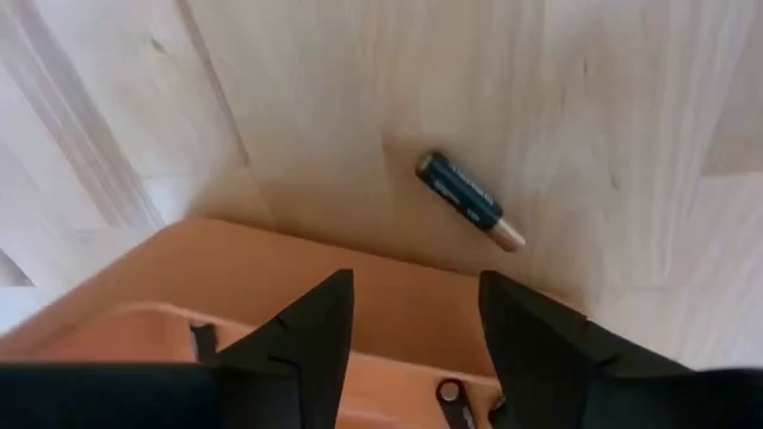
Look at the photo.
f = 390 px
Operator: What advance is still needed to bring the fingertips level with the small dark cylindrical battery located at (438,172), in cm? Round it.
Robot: 2 centimeters more.
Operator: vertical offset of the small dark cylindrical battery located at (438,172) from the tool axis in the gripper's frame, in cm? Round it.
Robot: About 3 centimeters up.
